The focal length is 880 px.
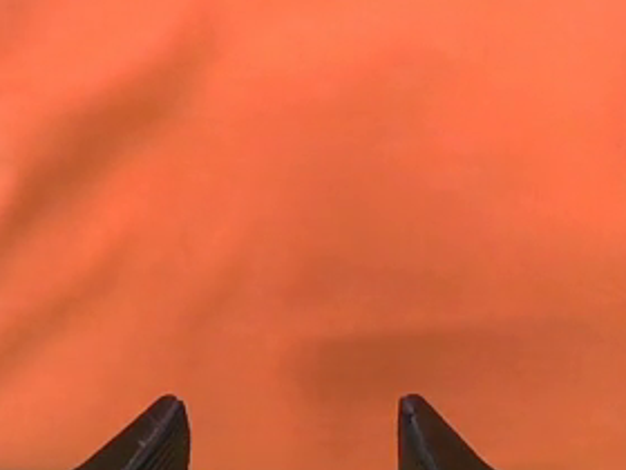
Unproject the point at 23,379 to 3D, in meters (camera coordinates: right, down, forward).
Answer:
(-0.072, 0.036, 0.215)

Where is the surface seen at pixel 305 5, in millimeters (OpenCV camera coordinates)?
(-2, -46, 182)

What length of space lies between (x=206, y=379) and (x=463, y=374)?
0.197ft

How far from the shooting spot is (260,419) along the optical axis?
203 mm

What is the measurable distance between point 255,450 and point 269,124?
2.98 inches

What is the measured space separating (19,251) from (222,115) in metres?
0.062

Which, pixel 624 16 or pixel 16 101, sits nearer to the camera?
pixel 624 16

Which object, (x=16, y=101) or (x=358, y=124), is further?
(x=16, y=101)

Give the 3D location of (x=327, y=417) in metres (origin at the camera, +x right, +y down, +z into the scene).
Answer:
(0.003, 0.042, 0.199)

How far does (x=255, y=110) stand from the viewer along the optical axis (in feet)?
0.620

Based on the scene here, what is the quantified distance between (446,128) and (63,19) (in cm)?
8.8

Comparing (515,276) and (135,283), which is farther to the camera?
(135,283)

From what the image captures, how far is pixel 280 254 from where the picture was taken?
19.4 cm

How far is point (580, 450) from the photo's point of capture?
0.607 feet

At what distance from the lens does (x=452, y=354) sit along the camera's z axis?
0.622 ft

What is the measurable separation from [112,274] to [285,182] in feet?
0.161

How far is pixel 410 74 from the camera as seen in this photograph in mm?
181

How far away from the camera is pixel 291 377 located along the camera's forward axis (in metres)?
0.200

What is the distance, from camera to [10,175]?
20.6cm

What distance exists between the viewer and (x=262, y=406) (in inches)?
7.96

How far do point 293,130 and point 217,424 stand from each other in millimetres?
71
